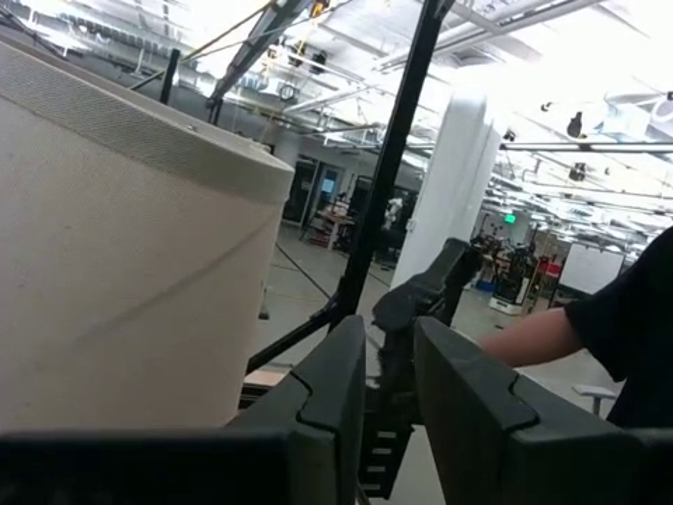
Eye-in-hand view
1. How far off is the point at x=86, y=376 from whoever took this picture?
A. 58.9 cm B. 30.9 cm C. 16.2 cm D. 112.2 cm
C. 16.2 cm
2. How far off is the point at x=548, y=177 from whoever took this picture?
A. 455.6 cm B. 232.0 cm
A. 455.6 cm
3. How far off is the point at x=73, y=111 from whoever took this picture?
A. 13.8 cm B. 24.5 cm
A. 13.8 cm
4. How far off is the point at x=55, y=140 from whoever took this picture?
A. 13.9 cm B. 7.6 cm C. 4.2 cm
A. 13.9 cm
